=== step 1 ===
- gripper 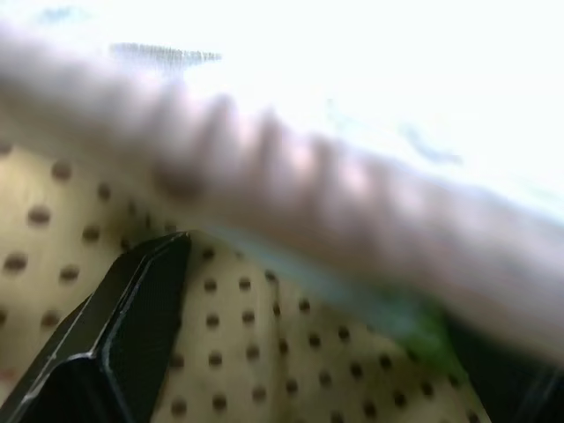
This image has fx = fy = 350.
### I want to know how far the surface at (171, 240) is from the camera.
approximately 8.1 centimetres

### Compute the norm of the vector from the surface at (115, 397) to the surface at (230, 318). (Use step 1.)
approximately 3.9 centimetres

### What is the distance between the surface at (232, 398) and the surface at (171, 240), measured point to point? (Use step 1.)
approximately 4.9 centimetres

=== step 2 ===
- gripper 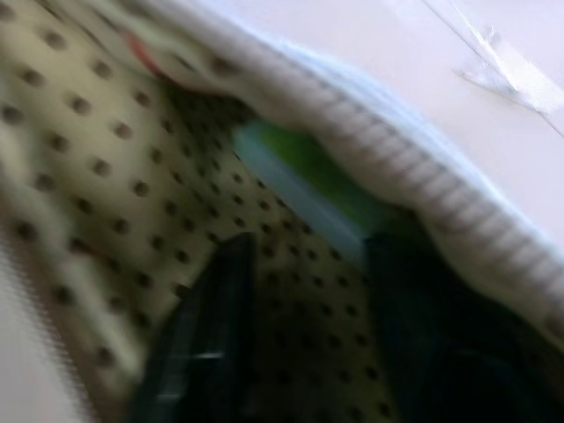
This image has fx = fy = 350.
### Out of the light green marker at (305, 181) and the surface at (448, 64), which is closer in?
the light green marker at (305, 181)

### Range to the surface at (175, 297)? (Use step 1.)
approximately 8.2 centimetres

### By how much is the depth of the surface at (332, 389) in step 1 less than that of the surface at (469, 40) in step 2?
10.9 centimetres

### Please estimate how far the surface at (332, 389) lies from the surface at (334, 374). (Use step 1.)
approximately 0.4 centimetres

